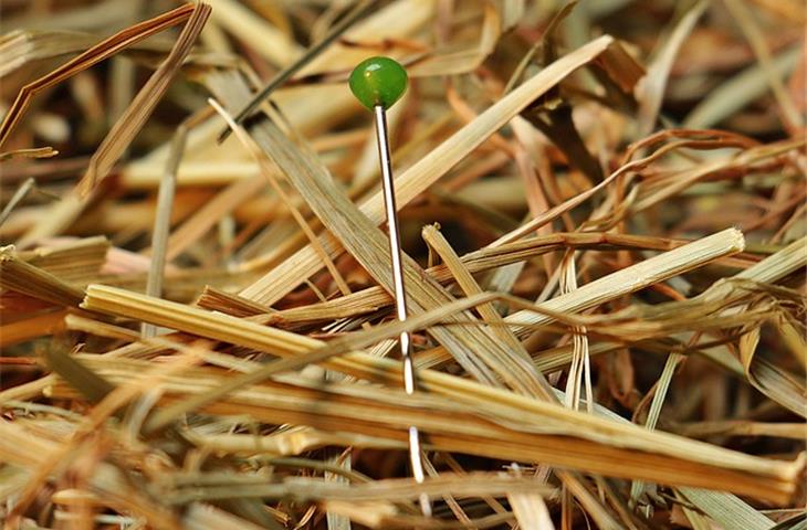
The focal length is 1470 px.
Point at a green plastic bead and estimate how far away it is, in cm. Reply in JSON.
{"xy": [378, 82], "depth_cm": 10.9}
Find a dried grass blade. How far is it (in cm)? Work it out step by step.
Position in the image: (432, 165)
Edge pixels: (247, 297), (605, 35)
Size in the image = sqrt((605 - 247)^2 + (297 - 35)^2) = 444 px
Actual size ≈ 3.5 cm
Depth = focal length * actual size / size in the image = 1470 * 3.5 / 444 = 11.6 cm
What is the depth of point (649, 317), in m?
0.100
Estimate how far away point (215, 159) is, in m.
0.154
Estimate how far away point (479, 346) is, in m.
0.103
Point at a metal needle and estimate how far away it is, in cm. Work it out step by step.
Position in the image: (399, 290)
Edge pixels: (379, 105), (426, 512)
Size in the image = sqrt((426 - 379)^2 + (512 - 105)^2) = 410 px
Actual size ≈ 3.0 cm
Depth = focal length * actual size / size in the image = 1470 * 3.0 / 410 = 10.8 cm
